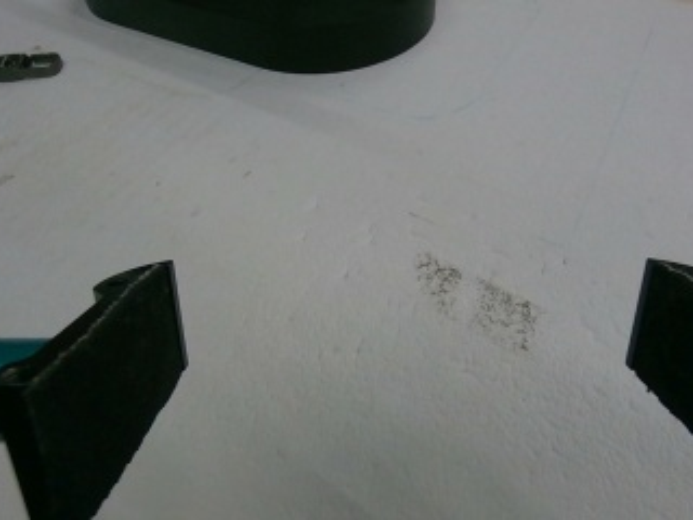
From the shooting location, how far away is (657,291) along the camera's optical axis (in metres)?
0.086

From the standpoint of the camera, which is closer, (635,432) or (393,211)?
(635,432)

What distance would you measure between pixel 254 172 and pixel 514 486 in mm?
171

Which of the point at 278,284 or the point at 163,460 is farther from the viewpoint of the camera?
the point at 278,284

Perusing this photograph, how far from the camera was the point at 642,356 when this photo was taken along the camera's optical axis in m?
0.091

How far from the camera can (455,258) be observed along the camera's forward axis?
18.9 cm

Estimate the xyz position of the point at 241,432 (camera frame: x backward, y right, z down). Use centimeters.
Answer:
(-15.2, -3.4, 5.6)

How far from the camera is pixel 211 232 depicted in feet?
0.680

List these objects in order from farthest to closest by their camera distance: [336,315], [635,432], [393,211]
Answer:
[393,211], [336,315], [635,432]

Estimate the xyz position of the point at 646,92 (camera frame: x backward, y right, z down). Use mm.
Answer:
(-251, 163, -91)

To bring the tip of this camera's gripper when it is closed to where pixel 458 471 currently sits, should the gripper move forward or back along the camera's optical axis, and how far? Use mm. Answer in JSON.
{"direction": "forward", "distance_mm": 28}

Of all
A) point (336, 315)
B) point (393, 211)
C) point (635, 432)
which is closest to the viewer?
point (635, 432)

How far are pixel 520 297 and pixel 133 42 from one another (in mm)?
307

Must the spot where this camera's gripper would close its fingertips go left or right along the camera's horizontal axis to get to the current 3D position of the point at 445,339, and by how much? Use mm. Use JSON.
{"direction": "right", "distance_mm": 24}

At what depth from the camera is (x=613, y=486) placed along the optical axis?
0.134 m

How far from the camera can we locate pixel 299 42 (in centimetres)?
26.9

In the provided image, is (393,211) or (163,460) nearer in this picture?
(163,460)

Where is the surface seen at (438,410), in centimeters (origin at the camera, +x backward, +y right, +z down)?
(-15.2, 3.0, 4.9)

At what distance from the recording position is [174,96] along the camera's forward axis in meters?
0.278

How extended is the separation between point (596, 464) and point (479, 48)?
24.5 cm

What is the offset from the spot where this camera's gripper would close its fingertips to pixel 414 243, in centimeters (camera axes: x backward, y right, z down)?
(-8.3, 1.8, -1.3)

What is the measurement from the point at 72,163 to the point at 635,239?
0.882 feet

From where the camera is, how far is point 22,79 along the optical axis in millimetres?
301

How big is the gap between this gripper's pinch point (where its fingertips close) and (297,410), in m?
0.067

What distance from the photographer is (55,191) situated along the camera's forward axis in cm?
23.2

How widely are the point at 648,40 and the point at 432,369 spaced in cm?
26.4

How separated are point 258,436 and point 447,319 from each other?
3.02 inches
